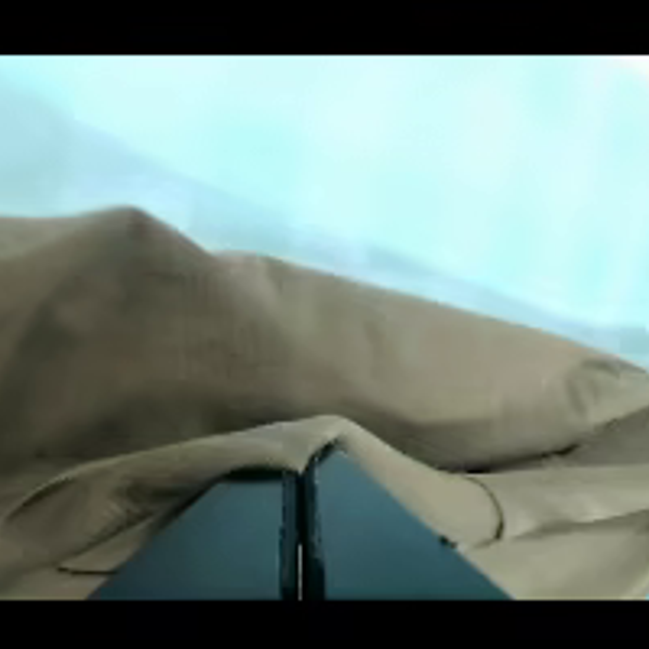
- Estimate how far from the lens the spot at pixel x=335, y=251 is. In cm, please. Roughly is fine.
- 26 centimeters
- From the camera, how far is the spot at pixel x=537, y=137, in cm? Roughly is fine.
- 33 centimeters
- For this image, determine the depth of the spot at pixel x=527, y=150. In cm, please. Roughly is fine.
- 33 centimeters
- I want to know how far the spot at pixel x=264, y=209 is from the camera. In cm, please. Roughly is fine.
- 24 centimeters
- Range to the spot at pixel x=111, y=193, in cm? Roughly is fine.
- 20 centimeters
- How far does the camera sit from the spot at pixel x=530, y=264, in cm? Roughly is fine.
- 35 centimeters
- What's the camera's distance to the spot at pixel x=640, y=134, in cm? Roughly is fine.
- 40 centimeters
